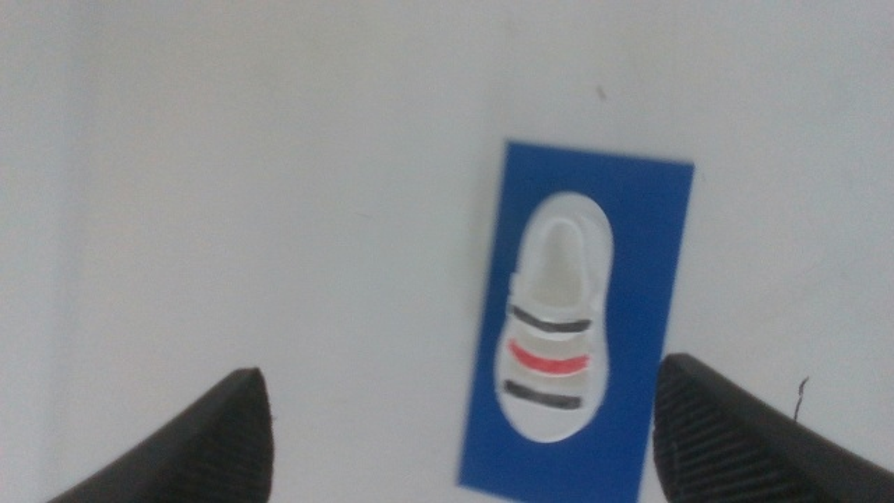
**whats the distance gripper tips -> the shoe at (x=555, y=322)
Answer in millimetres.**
203 mm.

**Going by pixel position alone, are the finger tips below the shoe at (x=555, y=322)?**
Yes.

